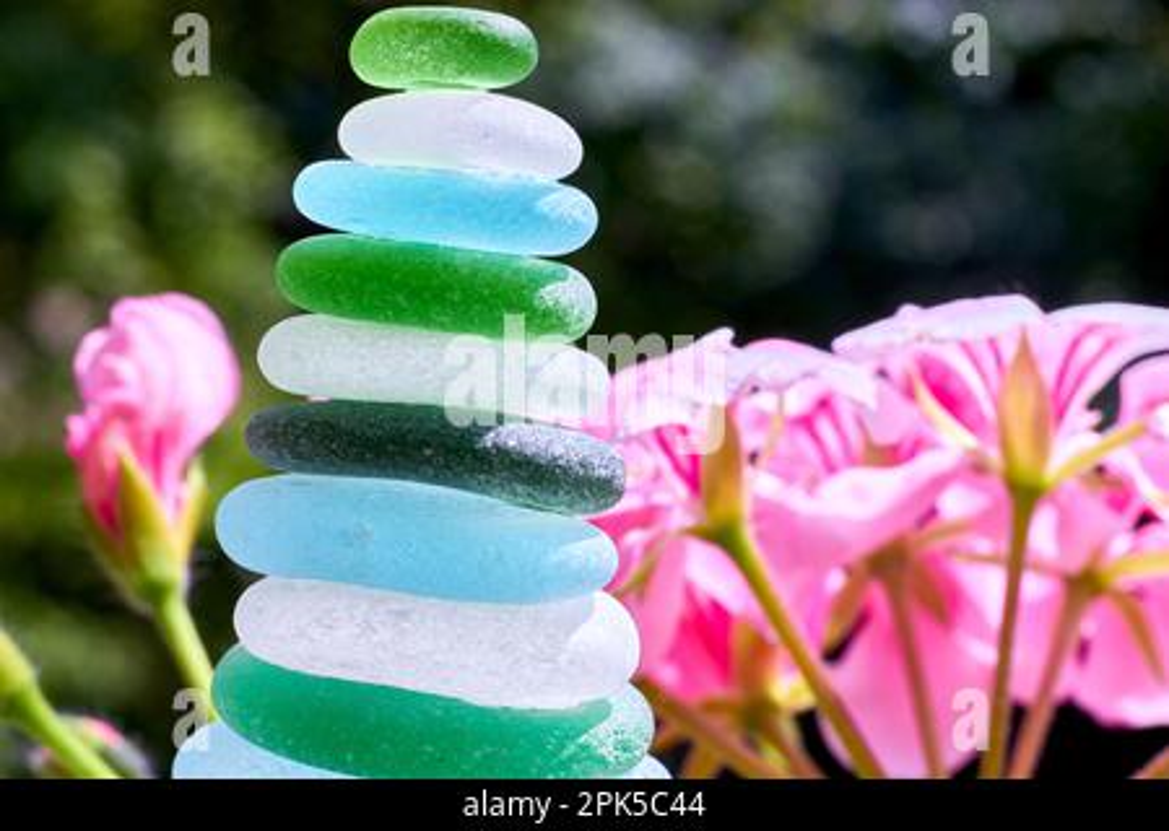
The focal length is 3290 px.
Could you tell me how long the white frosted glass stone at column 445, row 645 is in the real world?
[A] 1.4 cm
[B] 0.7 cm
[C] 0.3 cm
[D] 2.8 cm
[D]

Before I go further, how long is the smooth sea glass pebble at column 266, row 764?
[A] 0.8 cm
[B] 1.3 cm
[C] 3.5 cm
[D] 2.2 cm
[C]

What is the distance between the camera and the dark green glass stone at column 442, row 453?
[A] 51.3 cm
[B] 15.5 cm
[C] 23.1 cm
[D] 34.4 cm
[C]

